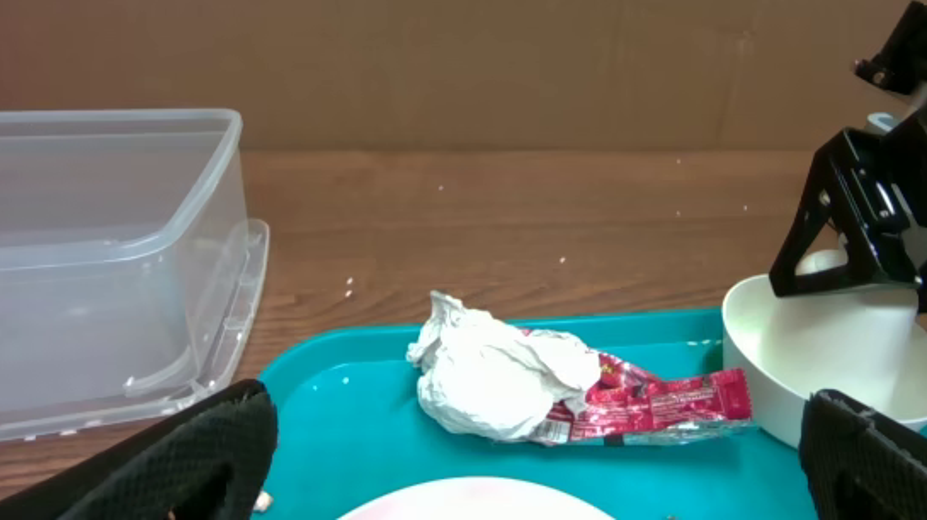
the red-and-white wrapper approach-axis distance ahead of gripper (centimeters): 13.8
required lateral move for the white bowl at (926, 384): right
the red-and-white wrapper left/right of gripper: right
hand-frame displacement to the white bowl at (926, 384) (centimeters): right: 20.3; down: 13.4; forward: 14.9
